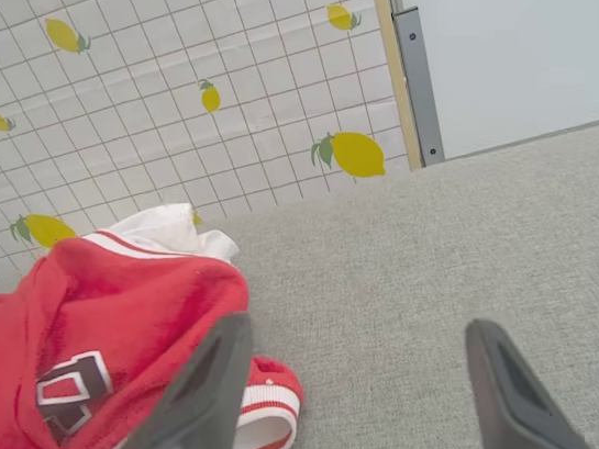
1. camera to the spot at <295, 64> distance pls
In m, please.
0.871m
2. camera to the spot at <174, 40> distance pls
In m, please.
0.870m
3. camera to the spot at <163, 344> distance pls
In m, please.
0.211m
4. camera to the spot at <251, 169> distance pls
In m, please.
0.959m
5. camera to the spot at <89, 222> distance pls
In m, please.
1.007m
